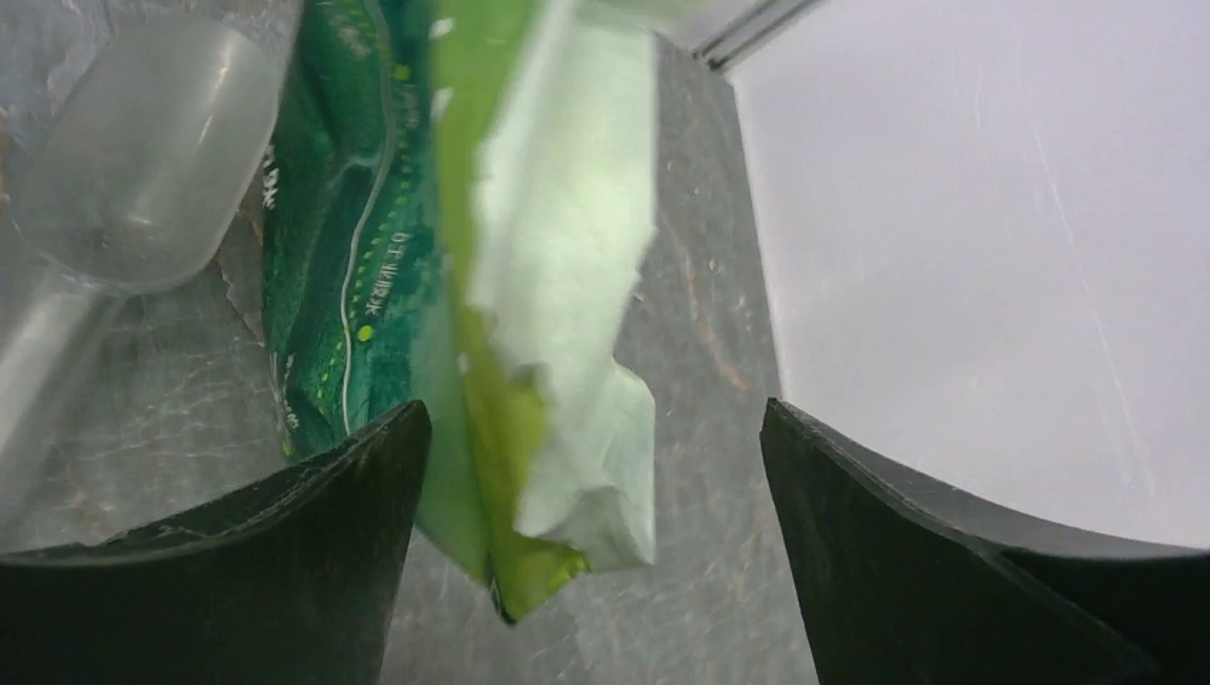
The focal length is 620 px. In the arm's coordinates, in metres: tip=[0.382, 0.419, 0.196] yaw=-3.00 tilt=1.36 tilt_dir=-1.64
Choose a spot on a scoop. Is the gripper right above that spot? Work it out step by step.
Scoop: pixel (140, 170)
Where the gripper would land: (304, 497)
Gap right in the picture ≈ -0.090 m
Gap up in the picture ≈ 0.126 m
Picture right, in the arm's axes = (cos(yaw), sin(yaw)) = (cos(-3.00), sin(-3.00)) = (-0.990, -0.141)
Picture up, in the arm's axes = (-sin(yaw), cos(yaw)) = (0.141, -0.990)
Move = gap right × picture right + gap up × picture up = -0.090 × (-0.990, -0.141) + 0.126 × (0.141, -0.990) = (0.107, -0.112) m
New position = tip + move = (0.382, 0.419) + (0.107, -0.112) = (0.489, 0.307) m
Distance to move = √(0.107² + (-0.112)²) = 0.155 m
Lined up (within 0.02 m)? 0.155 ≥ 0.02, so no
